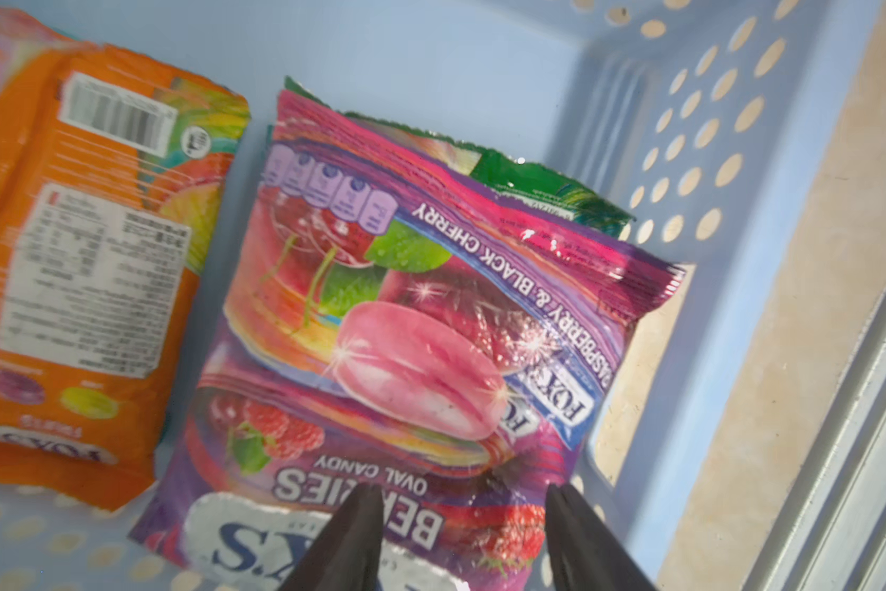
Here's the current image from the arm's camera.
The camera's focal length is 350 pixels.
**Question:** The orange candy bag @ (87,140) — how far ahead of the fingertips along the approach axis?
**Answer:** 7.7 cm

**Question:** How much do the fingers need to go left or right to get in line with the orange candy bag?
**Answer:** left 13.4 cm

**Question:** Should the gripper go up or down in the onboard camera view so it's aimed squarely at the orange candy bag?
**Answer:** up

